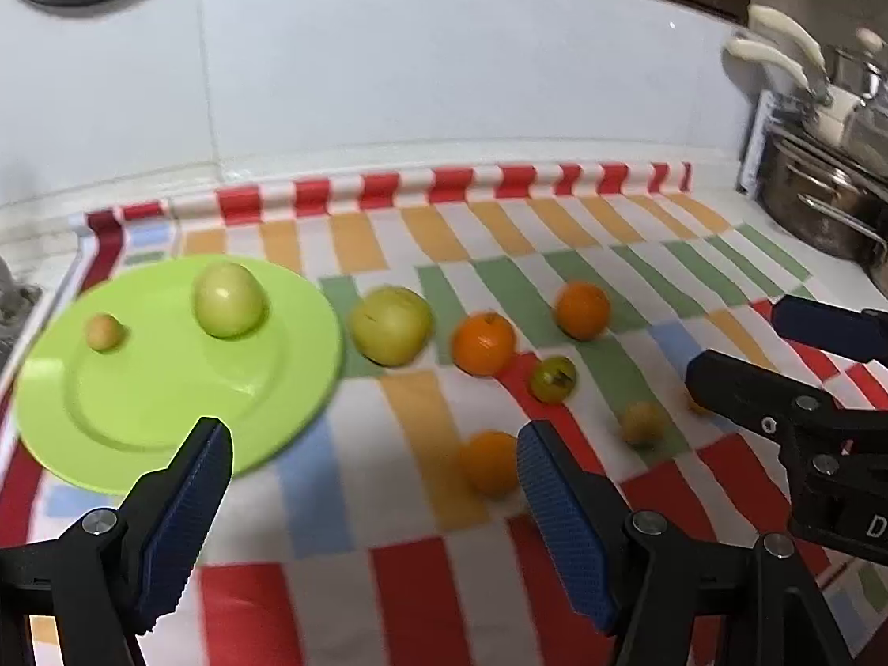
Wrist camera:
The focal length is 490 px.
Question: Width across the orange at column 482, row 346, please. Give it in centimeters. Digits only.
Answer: 3.7

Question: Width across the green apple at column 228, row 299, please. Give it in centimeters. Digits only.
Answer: 4.9

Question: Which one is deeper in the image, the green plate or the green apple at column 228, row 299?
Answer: green apple

